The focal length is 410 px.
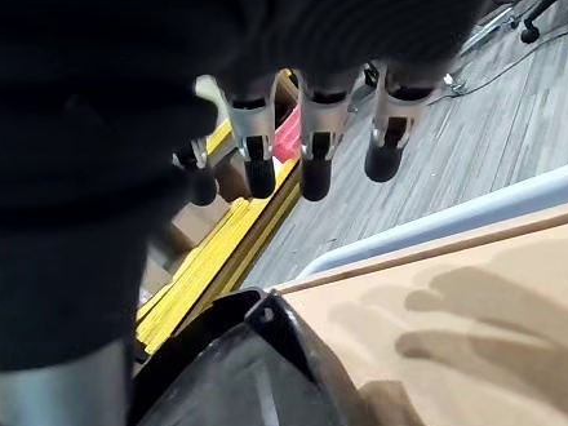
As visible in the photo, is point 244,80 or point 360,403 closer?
point 244,80

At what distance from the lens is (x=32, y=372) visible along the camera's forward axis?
63 millimetres

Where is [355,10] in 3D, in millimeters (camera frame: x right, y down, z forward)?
(14, -39, 86)

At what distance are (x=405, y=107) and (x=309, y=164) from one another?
0.058 metres

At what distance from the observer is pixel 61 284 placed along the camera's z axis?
6.1 cm

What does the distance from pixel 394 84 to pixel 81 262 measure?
0.303 feet

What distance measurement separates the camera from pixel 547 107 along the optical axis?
1263 millimetres

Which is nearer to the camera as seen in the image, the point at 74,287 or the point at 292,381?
the point at 74,287

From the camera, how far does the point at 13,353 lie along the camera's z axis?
61mm

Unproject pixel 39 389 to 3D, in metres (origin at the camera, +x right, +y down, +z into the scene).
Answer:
(-0.041, 0.030, 0.064)

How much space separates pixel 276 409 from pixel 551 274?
0.376ft

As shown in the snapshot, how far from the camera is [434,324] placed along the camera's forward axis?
16.8cm

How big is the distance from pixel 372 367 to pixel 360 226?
1.297 meters

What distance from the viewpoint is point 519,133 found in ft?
4.106

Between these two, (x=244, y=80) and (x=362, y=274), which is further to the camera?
(x=362, y=274)

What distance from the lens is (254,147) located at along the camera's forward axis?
16.3cm

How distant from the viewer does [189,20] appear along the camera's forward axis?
2.45 inches

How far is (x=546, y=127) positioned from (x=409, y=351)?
1.258 m

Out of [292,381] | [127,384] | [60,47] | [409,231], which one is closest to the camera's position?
[60,47]

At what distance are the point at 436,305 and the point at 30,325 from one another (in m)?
0.158

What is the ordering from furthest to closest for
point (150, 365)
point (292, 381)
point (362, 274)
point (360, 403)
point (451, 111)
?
point (451, 111)
point (150, 365)
point (362, 274)
point (292, 381)
point (360, 403)

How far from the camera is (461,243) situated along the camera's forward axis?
0.195m

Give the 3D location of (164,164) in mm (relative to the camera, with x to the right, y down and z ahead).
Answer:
(-20, -8, 70)
